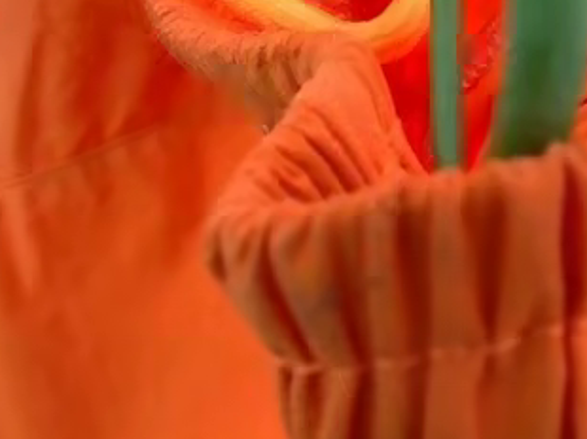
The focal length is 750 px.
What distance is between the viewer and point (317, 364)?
8.8 centimetres

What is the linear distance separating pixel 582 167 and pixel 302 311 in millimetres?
35

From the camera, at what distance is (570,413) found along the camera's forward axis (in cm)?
8.0

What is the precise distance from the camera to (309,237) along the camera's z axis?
8.3cm

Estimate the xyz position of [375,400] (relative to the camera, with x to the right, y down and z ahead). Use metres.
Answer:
(0.009, 0.021, 0.084)

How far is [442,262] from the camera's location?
81mm

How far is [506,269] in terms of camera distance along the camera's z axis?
0.08 m

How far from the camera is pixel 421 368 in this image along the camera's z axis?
3.26 inches

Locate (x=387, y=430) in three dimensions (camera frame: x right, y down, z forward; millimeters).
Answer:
(11, 24, 83)

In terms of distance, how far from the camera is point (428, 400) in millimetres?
82

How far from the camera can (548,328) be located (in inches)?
3.19

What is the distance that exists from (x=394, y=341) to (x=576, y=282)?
0.02 meters

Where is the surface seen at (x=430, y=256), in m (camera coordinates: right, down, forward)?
(0.015, 0.004, 0.081)

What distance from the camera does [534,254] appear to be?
0.08m
